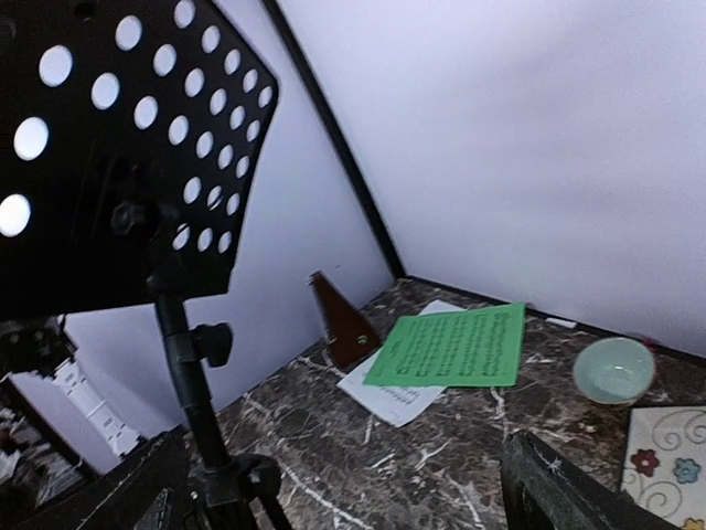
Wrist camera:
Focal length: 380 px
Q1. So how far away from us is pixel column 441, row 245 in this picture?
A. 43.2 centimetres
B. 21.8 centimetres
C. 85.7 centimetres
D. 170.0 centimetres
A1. C. 85.7 centimetres

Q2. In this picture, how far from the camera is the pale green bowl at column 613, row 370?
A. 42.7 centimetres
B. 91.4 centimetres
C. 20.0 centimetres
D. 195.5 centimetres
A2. A. 42.7 centimetres

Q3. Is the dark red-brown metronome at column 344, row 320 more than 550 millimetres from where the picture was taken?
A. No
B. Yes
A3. B. Yes

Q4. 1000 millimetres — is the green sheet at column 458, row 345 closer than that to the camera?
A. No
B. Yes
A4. B. Yes

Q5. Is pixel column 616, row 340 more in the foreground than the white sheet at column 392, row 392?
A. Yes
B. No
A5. A. Yes

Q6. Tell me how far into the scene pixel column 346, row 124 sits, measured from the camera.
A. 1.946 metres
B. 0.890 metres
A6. B. 0.890 metres

